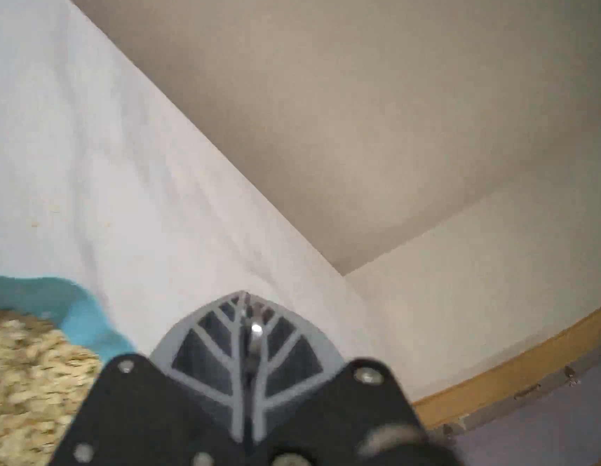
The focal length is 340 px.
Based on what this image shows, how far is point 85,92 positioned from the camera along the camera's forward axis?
0.481 metres

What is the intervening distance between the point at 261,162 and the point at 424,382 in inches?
35.58

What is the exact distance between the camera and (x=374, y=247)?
148.3 centimetres

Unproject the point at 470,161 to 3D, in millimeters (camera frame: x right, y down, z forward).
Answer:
(627, -254, 1255)

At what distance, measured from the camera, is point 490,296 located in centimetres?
117.8

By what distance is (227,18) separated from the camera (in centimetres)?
77.5

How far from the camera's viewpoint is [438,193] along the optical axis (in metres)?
1.336

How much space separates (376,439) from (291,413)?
0.063 feet

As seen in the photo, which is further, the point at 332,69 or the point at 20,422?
the point at 332,69

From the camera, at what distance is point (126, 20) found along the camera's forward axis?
2.367ft

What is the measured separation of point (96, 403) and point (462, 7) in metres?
1.137

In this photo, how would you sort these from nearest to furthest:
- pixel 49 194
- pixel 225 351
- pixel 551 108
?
pixel 225 351
pixel 49 194
pixel 551 108

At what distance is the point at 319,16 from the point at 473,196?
941mm

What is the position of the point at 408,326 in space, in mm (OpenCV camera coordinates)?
(398, 343, 1287)

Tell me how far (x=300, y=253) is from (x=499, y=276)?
2.327 feet

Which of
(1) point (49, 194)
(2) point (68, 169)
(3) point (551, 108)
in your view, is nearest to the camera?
(1) point (49, 194)

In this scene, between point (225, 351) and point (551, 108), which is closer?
point (225, 351)

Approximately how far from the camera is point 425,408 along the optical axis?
1.294 meters

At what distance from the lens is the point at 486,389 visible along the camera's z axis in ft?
4.072

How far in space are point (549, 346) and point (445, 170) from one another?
2.316ft

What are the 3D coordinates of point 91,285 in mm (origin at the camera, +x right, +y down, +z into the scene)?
(-216, 58, 326)

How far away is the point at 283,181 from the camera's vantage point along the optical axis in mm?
1152

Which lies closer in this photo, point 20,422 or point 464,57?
point 20,422
